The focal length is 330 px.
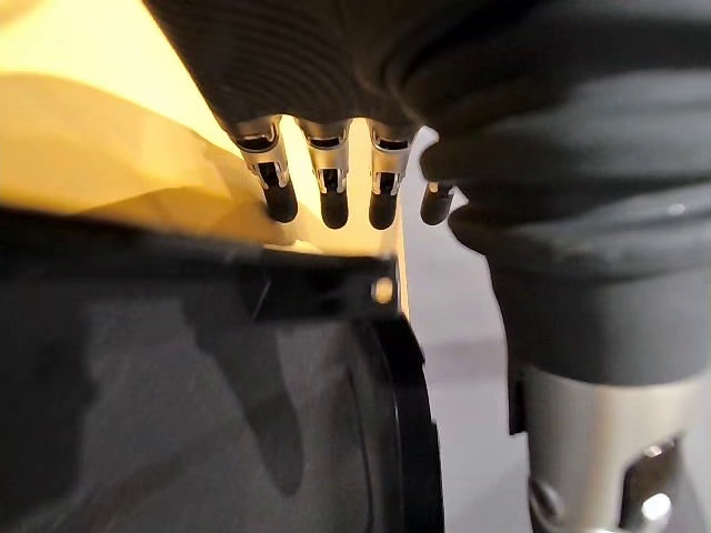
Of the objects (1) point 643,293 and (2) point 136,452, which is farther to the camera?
(2) point 136,452

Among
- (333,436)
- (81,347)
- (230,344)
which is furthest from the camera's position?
(333,436)

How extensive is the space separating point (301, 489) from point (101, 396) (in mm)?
103

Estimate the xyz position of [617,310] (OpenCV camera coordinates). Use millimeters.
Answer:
(34, 5, 46)

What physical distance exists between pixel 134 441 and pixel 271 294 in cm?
6.4

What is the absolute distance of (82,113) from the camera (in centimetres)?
8.1

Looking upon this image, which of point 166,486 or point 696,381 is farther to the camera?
point 166,486

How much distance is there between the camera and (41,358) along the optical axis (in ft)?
0.25

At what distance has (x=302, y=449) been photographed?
159 mm

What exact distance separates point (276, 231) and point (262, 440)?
3.37 inches

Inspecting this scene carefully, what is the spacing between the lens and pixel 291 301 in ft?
0.49

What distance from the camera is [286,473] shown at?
0.483ft

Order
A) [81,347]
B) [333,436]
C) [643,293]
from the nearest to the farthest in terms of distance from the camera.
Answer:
1. [643,293]
2. [81,347]
3. [333,436]

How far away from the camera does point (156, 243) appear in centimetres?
9.6

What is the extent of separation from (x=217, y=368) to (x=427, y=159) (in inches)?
3.96

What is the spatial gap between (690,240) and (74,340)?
0.397 feet

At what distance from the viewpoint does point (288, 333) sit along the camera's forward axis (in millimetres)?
153

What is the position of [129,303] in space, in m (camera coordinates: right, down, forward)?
(-0.065, 0.008, 0.093)

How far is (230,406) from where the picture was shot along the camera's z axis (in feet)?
0.41

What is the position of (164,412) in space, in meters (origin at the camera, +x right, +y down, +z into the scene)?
(-0.060, 0.041, 0.102)

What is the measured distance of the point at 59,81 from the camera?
3.03 inches

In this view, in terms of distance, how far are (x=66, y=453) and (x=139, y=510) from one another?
2.7 cm

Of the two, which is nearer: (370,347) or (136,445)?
(136,445)
